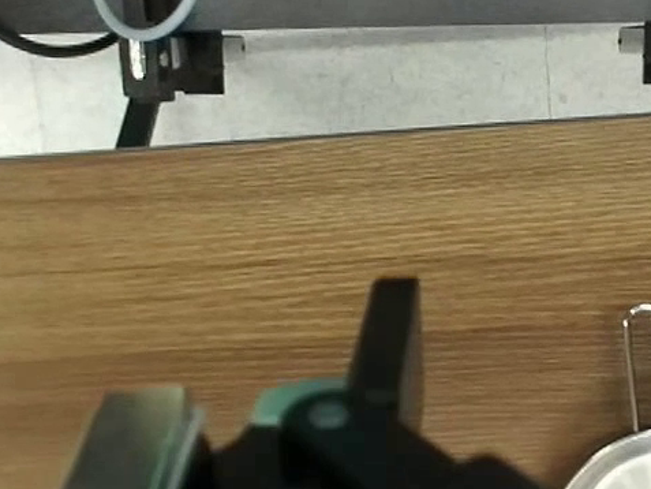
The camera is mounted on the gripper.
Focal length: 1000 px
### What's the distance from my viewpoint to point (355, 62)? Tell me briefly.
Close to 1.147 m.

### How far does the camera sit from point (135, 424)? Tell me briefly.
That's 0.118 m.

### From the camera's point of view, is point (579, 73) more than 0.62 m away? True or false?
True.

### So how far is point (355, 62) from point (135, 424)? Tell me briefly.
My estimate is 1.056 m.

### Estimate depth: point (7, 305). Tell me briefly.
Roughly 0.553 m from the viewpoint.

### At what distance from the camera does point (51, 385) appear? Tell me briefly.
0.563 m from the camera.

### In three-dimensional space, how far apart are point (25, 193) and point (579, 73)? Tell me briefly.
Best guess: 0.743 m.

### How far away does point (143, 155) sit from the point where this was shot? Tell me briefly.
I'd estimate 0.523 m.

